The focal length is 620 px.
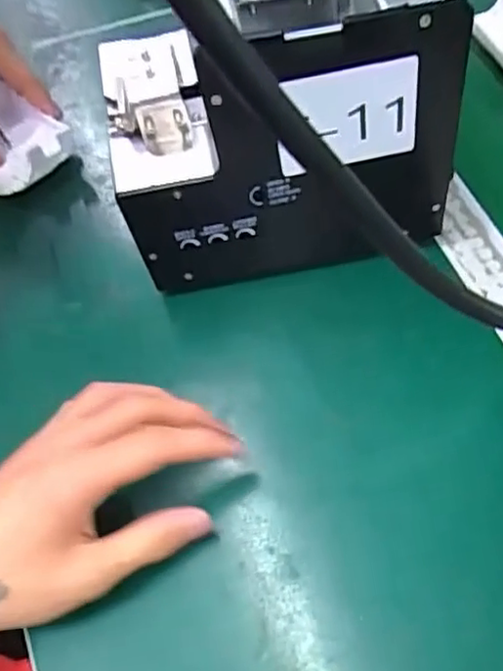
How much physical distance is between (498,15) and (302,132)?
0.284 metres

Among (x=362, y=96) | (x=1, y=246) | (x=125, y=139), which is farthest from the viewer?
(x=1, y=246)

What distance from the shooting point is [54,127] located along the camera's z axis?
47.5 cm

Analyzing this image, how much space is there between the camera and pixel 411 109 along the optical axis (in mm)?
322

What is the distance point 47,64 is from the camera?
53.4 cm

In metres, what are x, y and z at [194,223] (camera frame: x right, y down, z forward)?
(-0.027, -0.057, 0.364)

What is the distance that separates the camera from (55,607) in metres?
0.283

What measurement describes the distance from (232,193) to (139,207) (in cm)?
4.9

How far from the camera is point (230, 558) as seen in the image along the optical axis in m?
0.308

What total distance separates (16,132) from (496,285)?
0.333 m

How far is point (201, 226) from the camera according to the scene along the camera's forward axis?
0.366m

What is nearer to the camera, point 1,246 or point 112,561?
point 112,561

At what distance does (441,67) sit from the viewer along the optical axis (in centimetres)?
31.0

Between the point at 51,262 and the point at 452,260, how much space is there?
0.879 feet

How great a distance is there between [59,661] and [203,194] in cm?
24.5

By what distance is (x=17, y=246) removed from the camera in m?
0.453

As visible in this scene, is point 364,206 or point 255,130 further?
point 364,206

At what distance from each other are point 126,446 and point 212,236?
13.8cm

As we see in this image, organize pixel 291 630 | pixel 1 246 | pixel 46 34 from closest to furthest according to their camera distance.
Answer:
pixel 291 630
pixel 1 246
pixel 46 34

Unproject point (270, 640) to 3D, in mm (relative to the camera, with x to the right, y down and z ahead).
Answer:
(8, 148, 282)

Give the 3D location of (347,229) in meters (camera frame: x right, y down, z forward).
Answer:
(0.059, -0.060, 0.380)

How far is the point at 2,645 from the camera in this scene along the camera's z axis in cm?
79.4

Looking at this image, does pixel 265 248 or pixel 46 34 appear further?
pixel 46 34
